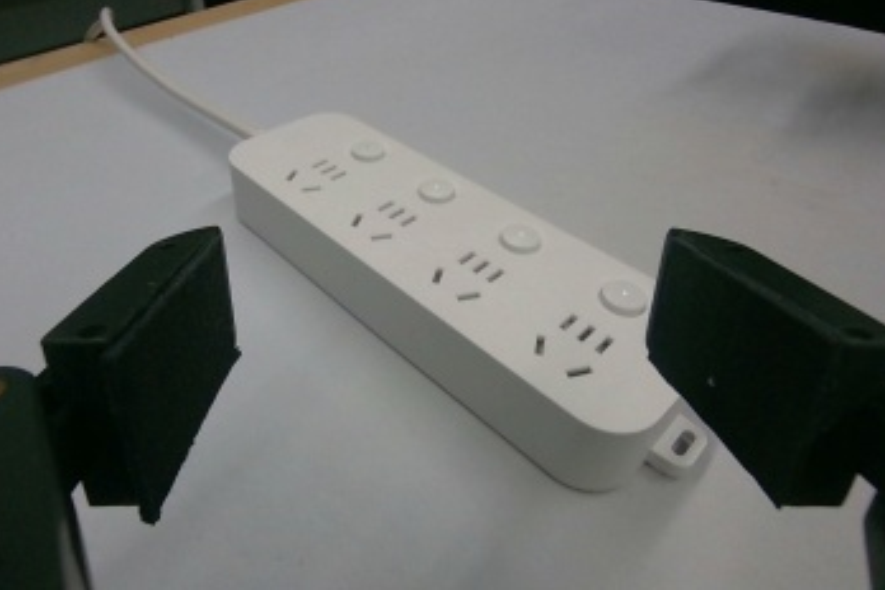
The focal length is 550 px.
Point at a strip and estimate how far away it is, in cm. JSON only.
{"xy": [461, 286], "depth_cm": 18.6}
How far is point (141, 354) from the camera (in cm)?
7.4
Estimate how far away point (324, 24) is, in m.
0.467
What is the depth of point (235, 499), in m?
0.162
